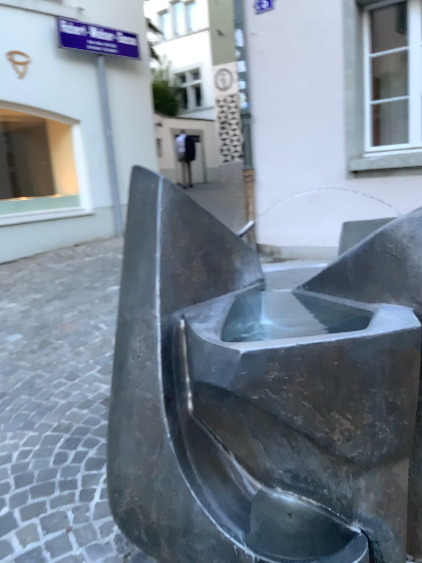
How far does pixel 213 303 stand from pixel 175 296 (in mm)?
121

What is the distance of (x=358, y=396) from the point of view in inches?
41.7

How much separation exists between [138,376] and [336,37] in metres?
4.02

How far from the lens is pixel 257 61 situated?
4.73 meters

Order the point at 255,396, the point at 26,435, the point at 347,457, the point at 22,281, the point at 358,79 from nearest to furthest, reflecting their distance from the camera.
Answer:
the point at 255,396 → the point at 347,457 → the point at 26,435 → the point at 358,79 → the point at 22,281

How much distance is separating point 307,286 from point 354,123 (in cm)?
337

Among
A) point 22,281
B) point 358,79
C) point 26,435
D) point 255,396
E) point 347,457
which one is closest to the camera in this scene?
point 255,396

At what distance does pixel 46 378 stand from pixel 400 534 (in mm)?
2102

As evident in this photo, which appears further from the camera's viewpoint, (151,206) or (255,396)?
(151,206)

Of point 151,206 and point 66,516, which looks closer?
point 151,206

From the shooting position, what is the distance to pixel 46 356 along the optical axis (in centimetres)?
302

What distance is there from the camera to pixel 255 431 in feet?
3.72

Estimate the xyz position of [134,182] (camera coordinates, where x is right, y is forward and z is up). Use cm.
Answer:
(-22, 138, 27)

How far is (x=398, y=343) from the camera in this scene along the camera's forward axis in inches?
41.2

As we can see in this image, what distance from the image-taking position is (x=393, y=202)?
13.7 ft

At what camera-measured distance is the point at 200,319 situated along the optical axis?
1.30 meters

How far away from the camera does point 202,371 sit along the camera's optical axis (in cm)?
107

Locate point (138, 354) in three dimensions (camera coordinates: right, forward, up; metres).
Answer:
(-0.19, 1.30, -0.21)

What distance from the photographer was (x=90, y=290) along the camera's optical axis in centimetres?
423

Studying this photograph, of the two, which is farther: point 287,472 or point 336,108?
point 336,108

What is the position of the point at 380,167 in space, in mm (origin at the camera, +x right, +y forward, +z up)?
(1490, 4184, 946)

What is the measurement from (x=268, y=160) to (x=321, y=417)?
160 inches

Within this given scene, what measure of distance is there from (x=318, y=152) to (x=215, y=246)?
3.39 metres
